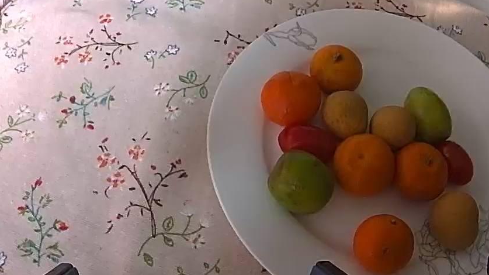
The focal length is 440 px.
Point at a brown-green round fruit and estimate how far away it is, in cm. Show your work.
Location: (346, 110)
Edge pixels: (338, 90), (351, 135)
Size in pixels = sqrt((351 - 338)**2 + (135 - 90)**2) = 47 px
Real size ~ 2.5 cm
Depth = focal length * real size / size in pixels = 440 * 2.5 / 47 = 23.4 cm
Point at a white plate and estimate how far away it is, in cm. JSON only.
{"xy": [404, 54], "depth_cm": 25.8}
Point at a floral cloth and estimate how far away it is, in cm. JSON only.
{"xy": [56, 141], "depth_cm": 25.9}
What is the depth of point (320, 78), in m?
0.238
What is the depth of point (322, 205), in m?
0.206
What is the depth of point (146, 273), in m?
0.215
